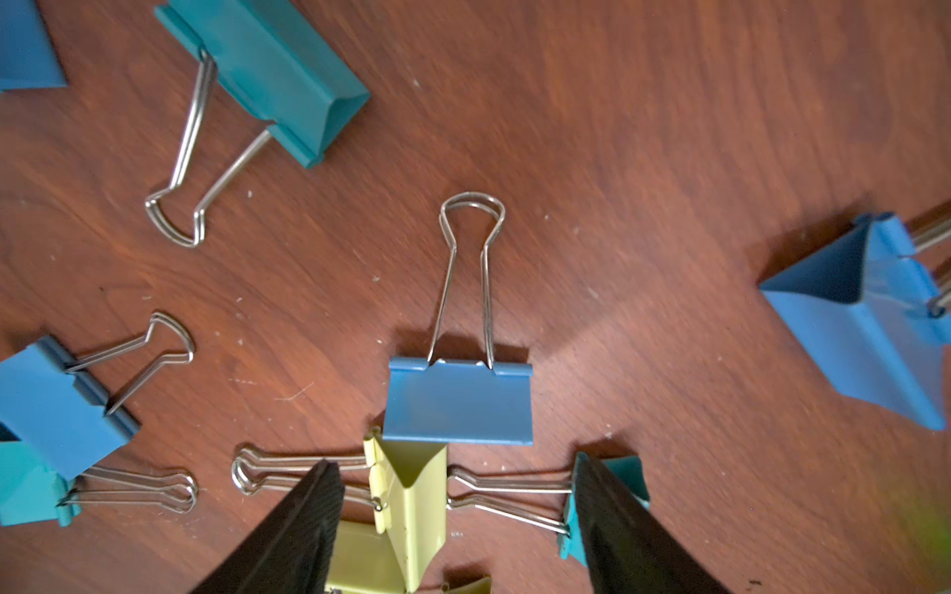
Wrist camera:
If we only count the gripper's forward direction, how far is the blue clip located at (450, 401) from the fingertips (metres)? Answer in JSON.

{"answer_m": 0.025}

